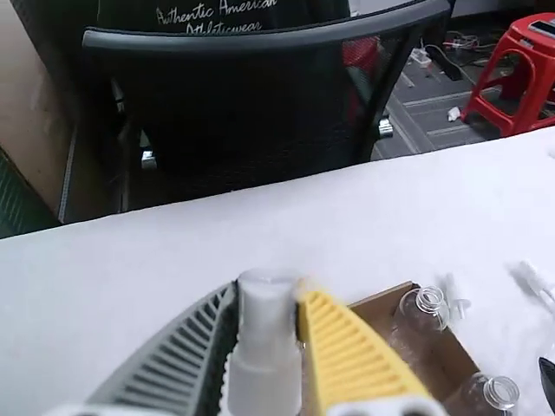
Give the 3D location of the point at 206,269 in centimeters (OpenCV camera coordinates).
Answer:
(-8.5, 7.2, 46.1)

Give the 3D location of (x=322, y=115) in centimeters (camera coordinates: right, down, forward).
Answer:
(7.1, -15.2, 63.9)

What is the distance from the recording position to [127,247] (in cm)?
48.3

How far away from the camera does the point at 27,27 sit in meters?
1.17

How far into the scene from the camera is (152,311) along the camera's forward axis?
17.04 inches

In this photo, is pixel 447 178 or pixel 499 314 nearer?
pixel 499 314

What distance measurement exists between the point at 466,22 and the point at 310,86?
202.4cm

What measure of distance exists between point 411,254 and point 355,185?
0.395 feet

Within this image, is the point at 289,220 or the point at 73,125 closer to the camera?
the point at 289,220

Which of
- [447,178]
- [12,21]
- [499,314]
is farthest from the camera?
[12,21]

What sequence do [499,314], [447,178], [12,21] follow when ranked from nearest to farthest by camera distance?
[499,314] < [447,178] < [12,21]

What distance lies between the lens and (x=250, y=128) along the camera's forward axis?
0.63 meters

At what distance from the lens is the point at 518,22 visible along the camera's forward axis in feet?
4.71

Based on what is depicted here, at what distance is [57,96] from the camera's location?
1317mm

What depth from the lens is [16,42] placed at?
1092 millimetres

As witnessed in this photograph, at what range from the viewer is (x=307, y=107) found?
0.62 meters

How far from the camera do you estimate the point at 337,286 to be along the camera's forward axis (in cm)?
43.8

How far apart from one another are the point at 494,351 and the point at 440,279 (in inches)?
3.38

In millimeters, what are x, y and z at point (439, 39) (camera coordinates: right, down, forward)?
(820, -865, 2006)

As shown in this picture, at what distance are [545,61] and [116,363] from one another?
61.69 inches

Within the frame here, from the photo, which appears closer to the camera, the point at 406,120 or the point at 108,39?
the point at 108,39

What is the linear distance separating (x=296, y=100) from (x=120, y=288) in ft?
1.19

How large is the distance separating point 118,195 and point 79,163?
171 millimetres
